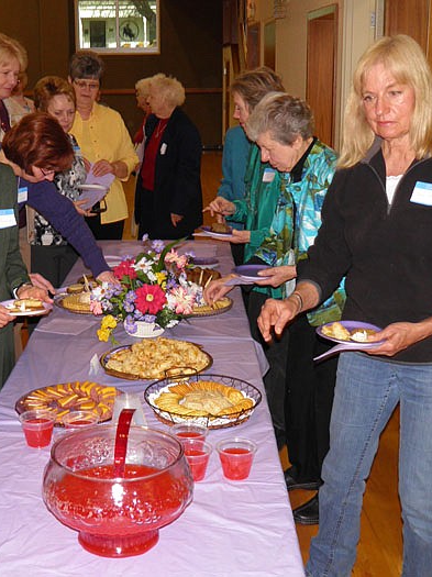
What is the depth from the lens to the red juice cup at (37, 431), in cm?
181.1
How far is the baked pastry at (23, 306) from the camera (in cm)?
221.3
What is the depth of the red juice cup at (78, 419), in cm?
187.4
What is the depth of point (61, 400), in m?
2.033
